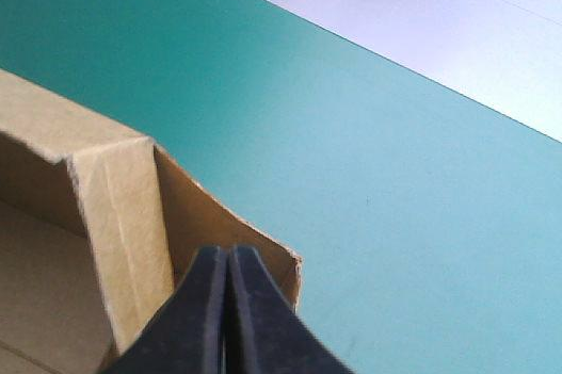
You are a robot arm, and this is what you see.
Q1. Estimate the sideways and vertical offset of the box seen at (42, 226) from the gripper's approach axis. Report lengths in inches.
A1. left 6.2 inches and down 6.2 inches

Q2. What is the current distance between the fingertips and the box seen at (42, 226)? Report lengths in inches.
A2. 14.9 inches

